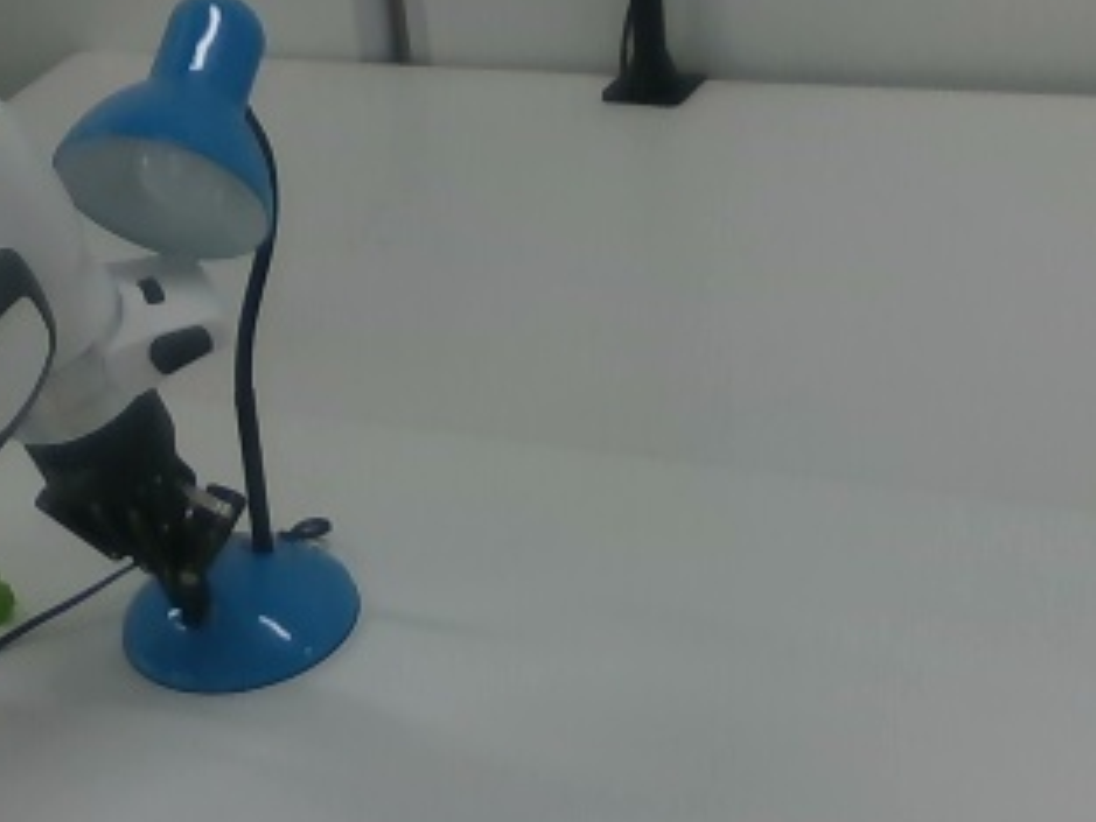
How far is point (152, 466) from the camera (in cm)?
110.0
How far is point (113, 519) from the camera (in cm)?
115.0
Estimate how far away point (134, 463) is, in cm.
109.1
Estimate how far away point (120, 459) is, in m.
1.084
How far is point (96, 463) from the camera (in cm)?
108.1
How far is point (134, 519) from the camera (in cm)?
113.3
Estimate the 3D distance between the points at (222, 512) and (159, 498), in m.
0.034
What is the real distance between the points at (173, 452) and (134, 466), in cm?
2.9
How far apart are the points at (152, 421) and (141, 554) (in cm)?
11.0
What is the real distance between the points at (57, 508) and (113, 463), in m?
0.102
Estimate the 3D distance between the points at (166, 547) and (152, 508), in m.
0.031
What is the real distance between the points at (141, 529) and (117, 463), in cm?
6.9
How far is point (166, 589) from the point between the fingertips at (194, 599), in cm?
2.5
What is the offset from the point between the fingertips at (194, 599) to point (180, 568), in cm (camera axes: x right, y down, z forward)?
-0.3, -1.9, -4.6
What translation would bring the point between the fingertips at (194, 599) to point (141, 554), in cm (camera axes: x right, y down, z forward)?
-2.5, -2.7, -4.3
